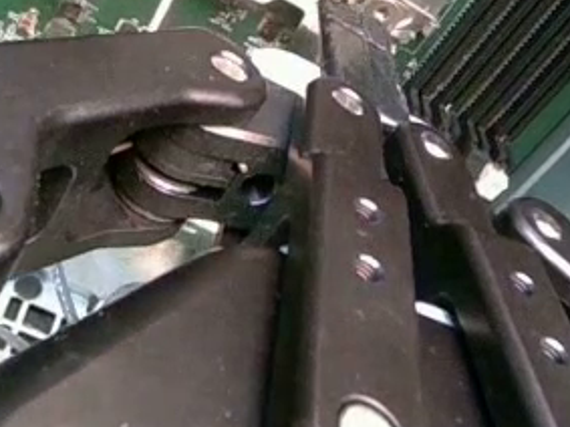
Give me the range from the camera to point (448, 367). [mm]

Estimated at 89 mm.

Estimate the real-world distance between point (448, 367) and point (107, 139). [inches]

Approximately 1.8 in.

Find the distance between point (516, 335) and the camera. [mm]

Depth: 87 mm.

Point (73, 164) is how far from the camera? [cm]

About 9.4 cm.

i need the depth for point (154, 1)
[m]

Point (154, 1) sits about 0.214 m away.

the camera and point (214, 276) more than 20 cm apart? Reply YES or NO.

NO

